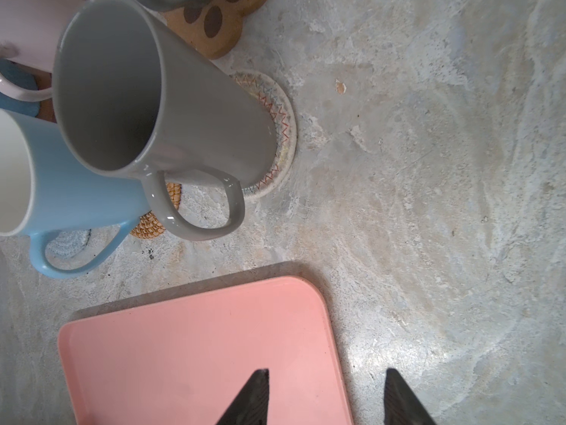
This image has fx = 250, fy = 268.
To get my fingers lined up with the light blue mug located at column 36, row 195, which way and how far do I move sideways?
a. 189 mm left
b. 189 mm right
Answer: a. 189 mm left
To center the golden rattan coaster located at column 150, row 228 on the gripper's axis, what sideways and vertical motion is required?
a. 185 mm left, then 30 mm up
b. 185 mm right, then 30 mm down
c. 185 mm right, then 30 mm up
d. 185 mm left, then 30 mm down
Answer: d. 185 mm left, then 30 mm down
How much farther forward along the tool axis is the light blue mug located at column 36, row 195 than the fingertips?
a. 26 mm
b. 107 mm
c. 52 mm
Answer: b. 107 mm
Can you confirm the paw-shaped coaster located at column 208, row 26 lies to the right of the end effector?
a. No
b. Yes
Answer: a. No
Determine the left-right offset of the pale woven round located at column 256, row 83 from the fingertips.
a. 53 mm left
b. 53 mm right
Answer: a. 53 mm left
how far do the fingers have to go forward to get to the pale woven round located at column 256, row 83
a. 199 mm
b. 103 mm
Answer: a. 199 mm
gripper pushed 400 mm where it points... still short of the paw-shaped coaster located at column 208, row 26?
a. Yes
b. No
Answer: b. No
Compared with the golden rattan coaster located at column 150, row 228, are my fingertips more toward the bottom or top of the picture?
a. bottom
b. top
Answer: a. bottom
